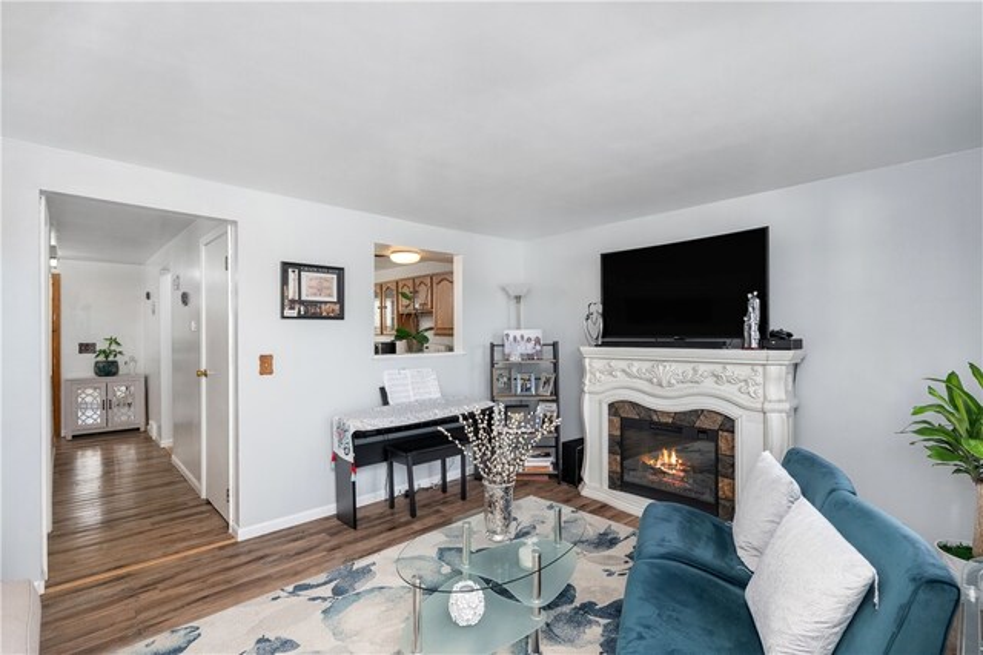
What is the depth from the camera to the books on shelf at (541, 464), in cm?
456.6
